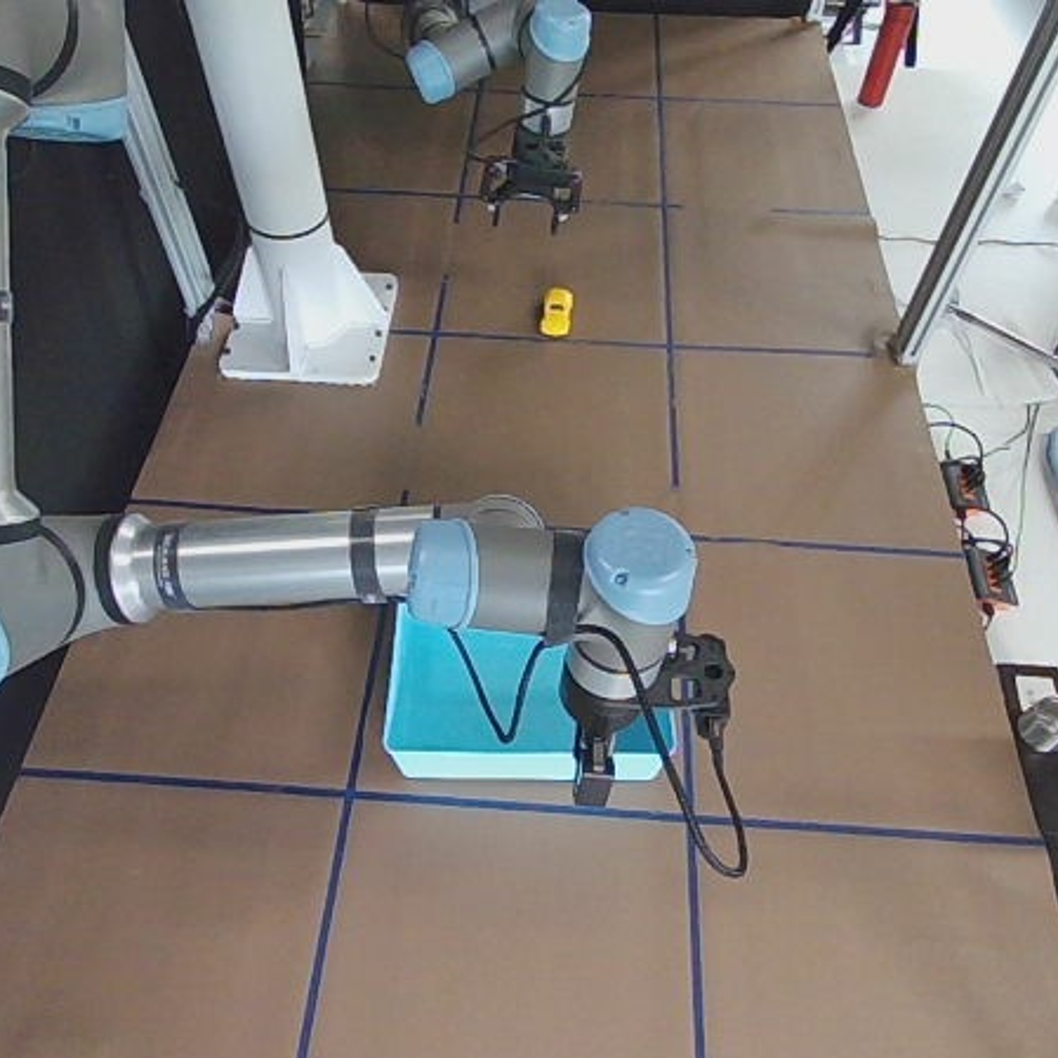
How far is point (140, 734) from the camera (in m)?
1.069
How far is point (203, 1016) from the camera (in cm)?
89.2
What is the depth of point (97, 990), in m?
0.906
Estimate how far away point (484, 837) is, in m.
0.995
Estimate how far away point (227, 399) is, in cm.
139.6
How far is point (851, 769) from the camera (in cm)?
104.3
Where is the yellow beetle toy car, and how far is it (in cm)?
(557, 314), 147.0 cm
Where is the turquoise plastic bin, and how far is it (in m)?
(463, 705), 1.073 m
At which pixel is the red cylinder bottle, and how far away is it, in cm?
(884, 57), 202.3 cm
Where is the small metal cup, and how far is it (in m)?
(1049, 722), 1.087 m
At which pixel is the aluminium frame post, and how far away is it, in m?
(1056, 36), 1.018 m
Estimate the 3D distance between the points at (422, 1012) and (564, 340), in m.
1.025
